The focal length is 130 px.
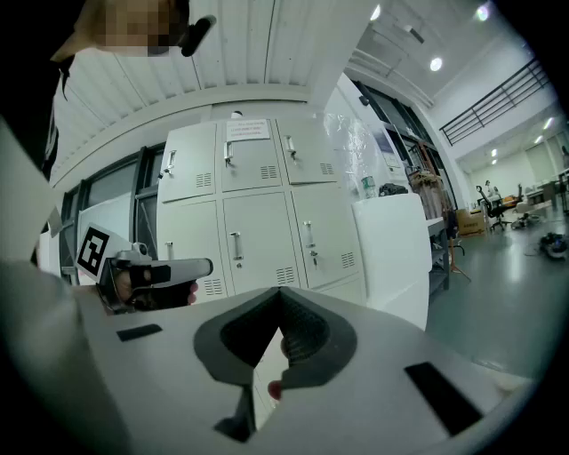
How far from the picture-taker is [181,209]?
48.7 centimetres

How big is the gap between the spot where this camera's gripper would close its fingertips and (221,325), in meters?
0.061

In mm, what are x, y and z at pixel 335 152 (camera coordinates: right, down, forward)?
(293, -407, 682)

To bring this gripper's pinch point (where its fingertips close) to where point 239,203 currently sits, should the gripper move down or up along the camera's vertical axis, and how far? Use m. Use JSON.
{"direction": "up", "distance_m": 0.139}

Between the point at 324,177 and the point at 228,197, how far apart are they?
456mm

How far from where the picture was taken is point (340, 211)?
0.603m

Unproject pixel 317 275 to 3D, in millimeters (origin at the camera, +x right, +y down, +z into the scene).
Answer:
(143, 220, 535)

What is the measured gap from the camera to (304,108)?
4.251ft

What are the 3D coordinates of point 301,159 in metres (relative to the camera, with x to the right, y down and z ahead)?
(0.086, -0.310, 0.604)

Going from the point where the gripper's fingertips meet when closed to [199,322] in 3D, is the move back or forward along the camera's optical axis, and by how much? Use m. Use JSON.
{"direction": "back", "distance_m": 0.058}

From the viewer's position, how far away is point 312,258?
0.544m

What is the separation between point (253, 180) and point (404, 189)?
0.877 metres

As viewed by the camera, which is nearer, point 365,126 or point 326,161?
point 326,161

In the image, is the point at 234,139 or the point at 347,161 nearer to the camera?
the point at 234,139

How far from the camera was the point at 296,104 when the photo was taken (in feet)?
4.214

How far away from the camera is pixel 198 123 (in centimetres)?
56.3

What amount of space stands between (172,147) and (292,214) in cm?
71.4

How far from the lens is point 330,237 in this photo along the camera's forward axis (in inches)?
22.52

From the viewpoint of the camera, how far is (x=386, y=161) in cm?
131.9

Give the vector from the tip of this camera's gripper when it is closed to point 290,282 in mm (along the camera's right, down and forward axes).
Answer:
(32, 182, 407)

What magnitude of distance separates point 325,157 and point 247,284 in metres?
0.701

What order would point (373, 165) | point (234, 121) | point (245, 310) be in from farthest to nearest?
point (373, 165) → point (234, 121) → point (245, 310)

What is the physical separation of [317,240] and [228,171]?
0.498m

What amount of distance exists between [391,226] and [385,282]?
0.285 m

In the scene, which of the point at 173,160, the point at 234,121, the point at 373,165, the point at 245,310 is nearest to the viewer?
the point at 245,310

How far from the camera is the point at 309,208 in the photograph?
0.579 meters
